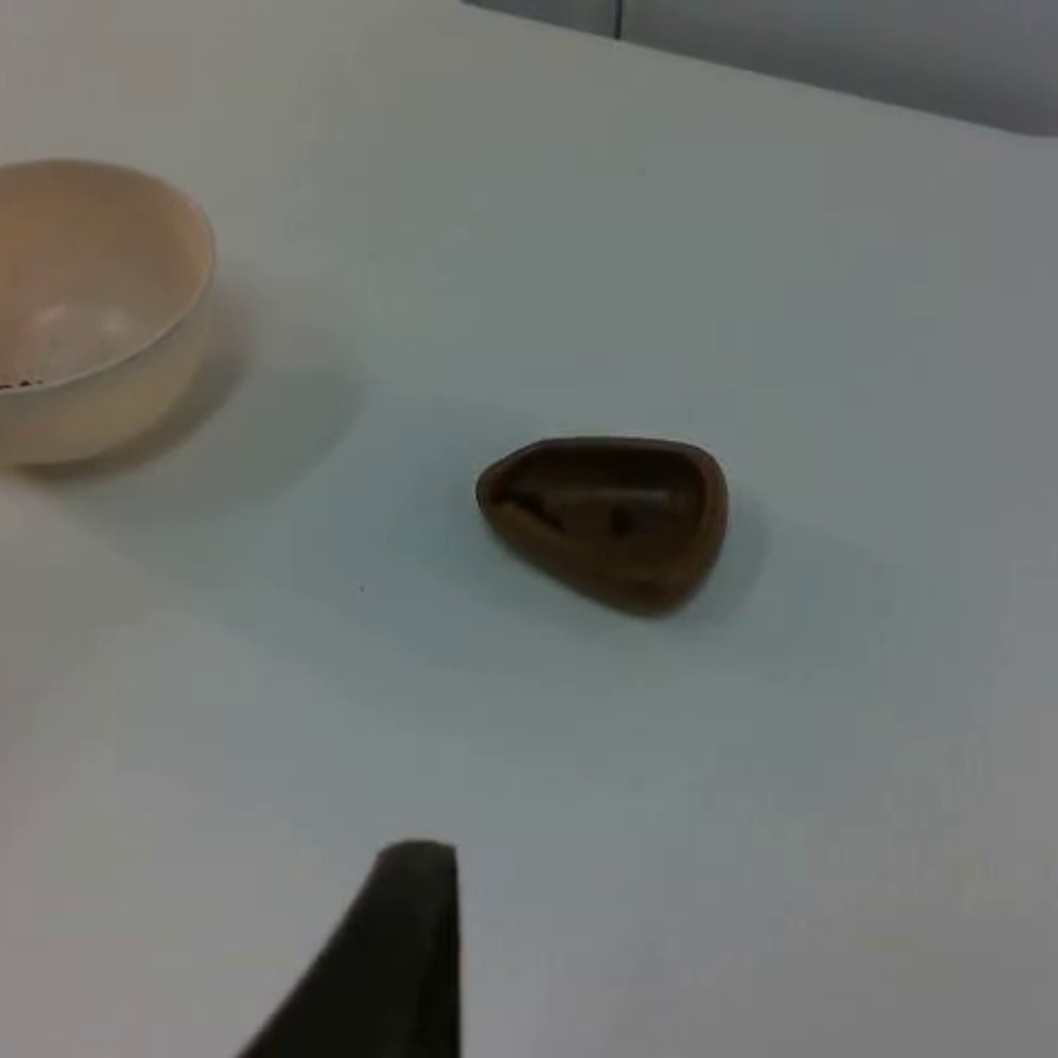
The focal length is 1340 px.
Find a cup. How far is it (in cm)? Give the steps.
Location: (605, 563)
Edge pixels: (490, 525), (726, 525)
Span in pixels = 726 − 490 = 236 px
Physical span ≈ 8.8 cm
Distance from the camera = focal length × physical span / span in pixels = 1340 × 8.8 / 236 = 50.0 cm
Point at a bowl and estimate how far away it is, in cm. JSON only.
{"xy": [23, 351], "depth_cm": 59.0}
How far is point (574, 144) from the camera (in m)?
0.696
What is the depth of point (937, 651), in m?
0.479
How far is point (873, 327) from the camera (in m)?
0.596
